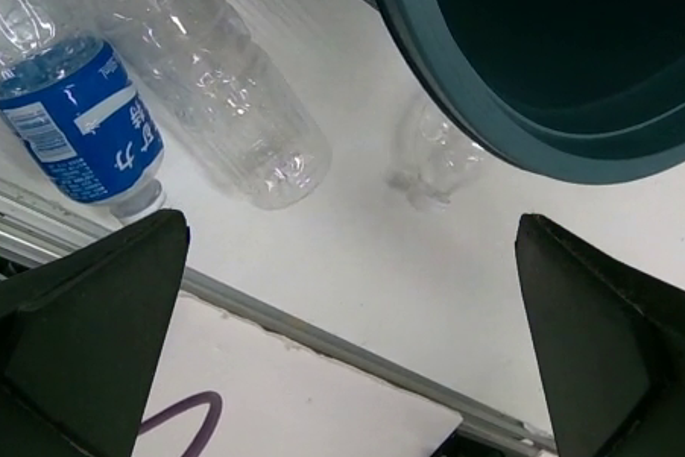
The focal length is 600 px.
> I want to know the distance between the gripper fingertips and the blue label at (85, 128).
around 7.9 inches
